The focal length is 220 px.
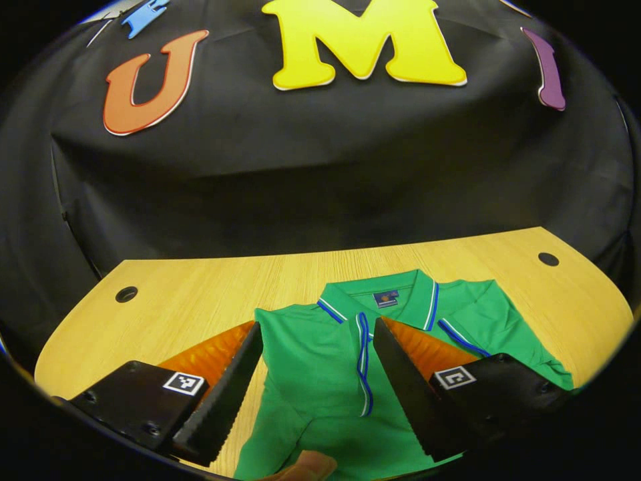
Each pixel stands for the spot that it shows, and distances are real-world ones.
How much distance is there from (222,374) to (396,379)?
0.087 m

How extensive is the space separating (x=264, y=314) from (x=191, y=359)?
8.08 inches

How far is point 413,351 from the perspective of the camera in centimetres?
8.7

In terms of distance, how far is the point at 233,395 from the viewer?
0.209 ft

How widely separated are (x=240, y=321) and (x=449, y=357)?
0.269 meters

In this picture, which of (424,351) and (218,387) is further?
(424,351)

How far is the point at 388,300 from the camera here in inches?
11.31

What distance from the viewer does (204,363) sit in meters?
0.073

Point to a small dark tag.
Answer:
[385, 297]

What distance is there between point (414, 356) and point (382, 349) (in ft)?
0.155

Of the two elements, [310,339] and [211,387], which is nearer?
[211,387]

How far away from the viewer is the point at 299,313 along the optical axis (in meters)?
0.281

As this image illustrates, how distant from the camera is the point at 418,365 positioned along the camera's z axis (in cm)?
7.3

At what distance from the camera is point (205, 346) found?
0.294 feet

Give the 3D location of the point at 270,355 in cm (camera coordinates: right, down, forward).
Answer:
(-5.8, 15.4, 21.5)

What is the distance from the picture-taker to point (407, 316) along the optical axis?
0.248 metres

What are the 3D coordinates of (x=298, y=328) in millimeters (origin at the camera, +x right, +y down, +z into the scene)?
(-28, 130, 256)

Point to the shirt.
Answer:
(317, 374)
